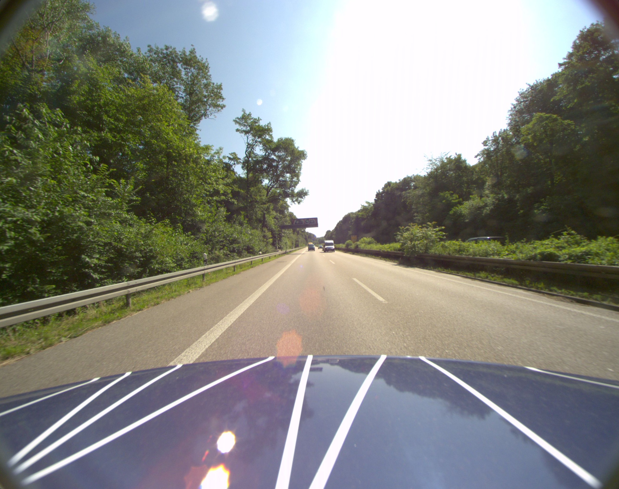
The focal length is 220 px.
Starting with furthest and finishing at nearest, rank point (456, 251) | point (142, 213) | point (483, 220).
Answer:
point (483, 220)
point (142, 213)
point (456, 251)

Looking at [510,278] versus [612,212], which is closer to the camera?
[510,278]

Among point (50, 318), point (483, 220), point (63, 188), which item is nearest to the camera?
point (50, 318)

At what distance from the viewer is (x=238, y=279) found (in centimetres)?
1118

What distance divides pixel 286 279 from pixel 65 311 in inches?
303

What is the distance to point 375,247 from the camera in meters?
27.2

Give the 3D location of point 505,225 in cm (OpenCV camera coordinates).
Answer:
(2342, -253, 2611)

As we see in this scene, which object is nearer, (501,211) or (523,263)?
(523,263)

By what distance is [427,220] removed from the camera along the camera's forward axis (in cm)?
4422

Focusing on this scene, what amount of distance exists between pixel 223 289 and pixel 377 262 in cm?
1379

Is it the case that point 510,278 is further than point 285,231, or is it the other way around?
point 285,231

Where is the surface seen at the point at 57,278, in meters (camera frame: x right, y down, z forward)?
(-5.98, 0.74, 5.13)

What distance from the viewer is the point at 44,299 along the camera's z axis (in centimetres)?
520

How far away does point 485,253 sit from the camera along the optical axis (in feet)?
31.3

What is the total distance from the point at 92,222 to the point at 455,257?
1436cm

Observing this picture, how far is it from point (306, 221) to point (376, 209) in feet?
137

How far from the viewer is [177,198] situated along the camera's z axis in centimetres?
1314

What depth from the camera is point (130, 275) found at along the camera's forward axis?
25.3ft

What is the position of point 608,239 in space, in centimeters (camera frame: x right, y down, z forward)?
(2426, -64, 1770)

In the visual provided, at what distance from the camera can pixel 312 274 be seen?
12471 mm

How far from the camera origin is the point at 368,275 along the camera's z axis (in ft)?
37.7

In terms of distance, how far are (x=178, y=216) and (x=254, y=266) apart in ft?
20.7

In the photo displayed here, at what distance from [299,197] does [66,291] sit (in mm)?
34781
